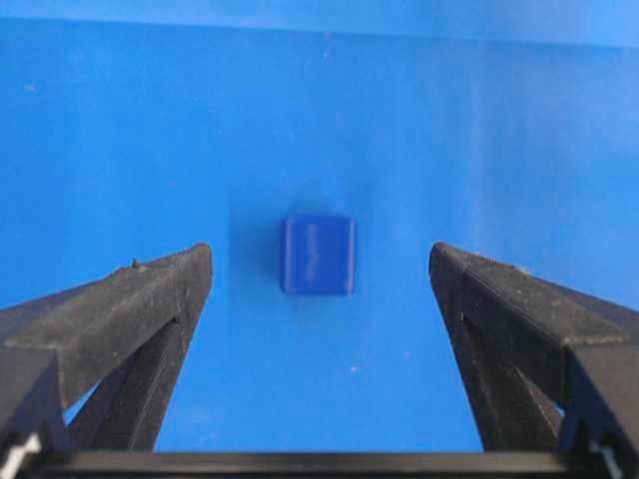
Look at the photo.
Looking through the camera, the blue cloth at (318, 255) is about 12.9 inches away.
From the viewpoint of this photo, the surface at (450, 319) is 5.9 inches away.
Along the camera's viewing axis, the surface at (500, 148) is 14.7 inches out.
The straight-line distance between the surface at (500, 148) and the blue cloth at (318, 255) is 5.2 inches.
